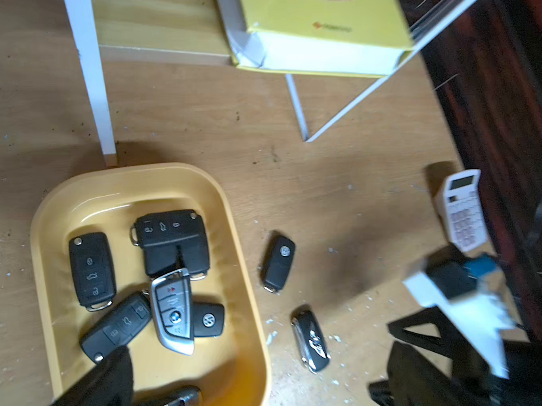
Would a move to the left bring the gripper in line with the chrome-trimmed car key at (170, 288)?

yes

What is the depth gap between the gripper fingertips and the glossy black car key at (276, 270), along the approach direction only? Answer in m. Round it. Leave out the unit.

0.21

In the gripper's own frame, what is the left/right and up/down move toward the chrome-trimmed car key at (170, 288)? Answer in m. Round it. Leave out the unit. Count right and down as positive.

(-0.09, 0.10)

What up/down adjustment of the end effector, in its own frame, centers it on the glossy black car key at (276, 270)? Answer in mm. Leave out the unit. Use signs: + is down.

134

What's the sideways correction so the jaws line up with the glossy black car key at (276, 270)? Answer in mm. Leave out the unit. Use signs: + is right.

24

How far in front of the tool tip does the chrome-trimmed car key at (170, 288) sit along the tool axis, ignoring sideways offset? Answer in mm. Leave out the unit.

144

